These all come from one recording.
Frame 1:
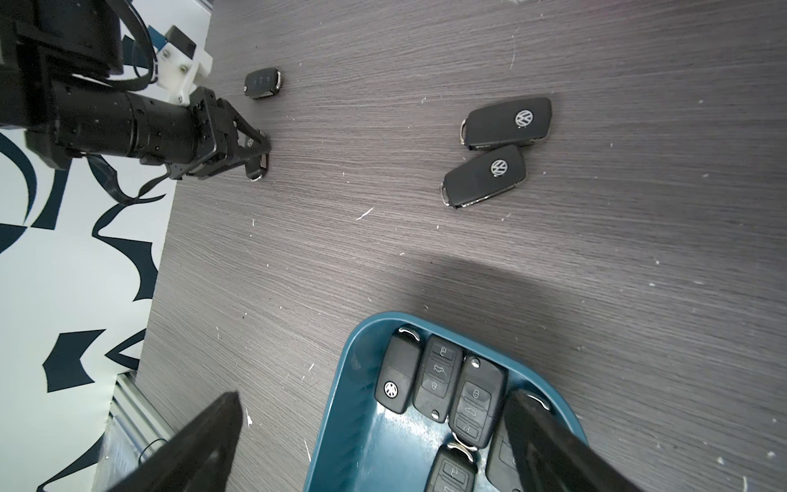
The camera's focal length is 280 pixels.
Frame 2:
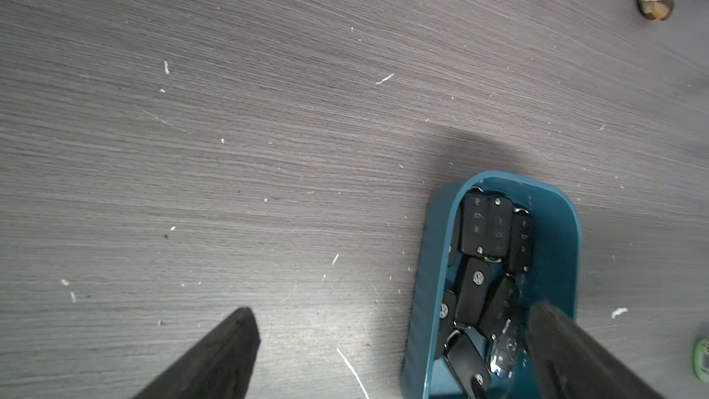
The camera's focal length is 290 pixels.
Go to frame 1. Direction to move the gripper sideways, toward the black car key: right.
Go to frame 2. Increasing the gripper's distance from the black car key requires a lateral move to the left.
